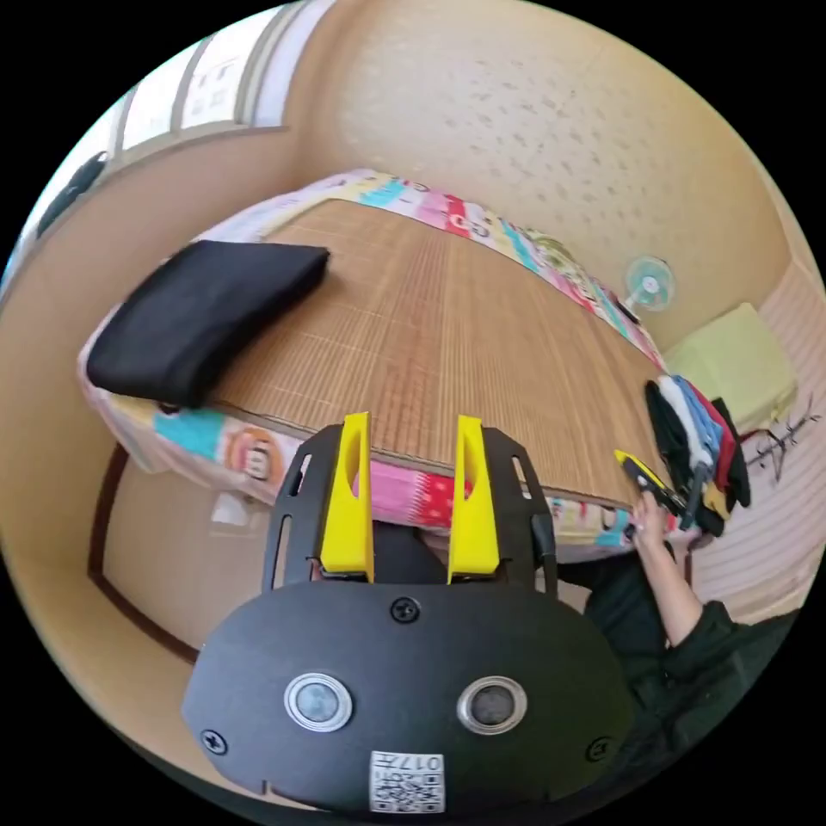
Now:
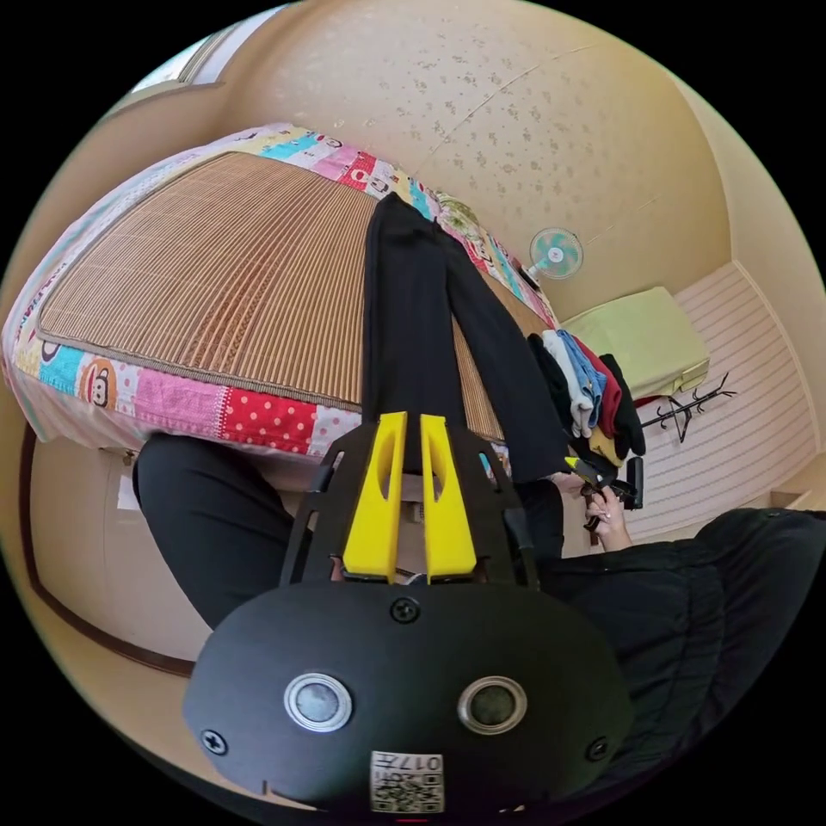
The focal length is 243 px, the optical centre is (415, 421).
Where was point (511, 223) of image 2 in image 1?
[602, 255]
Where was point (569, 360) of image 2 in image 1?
[688, 412]
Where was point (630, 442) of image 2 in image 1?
[739, 495]
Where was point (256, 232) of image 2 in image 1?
[384, 286]
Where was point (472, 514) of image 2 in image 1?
on the gripper
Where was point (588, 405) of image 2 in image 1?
[708, 461]
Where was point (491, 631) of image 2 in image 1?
on the gripper
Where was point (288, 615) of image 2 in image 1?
on the gripper
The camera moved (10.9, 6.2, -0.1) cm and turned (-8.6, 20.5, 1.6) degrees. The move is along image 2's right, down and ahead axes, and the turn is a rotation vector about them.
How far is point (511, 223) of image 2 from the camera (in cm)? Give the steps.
Match in image 1: (602, 255)
Lens distortion: too large to triangulate
Depth by eye ~ 121.2 cm
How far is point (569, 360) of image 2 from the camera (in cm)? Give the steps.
Match in image 1: (688, 412)
Lens distortion: too large to triangulate
Depth by eye ~ 69.7 cm
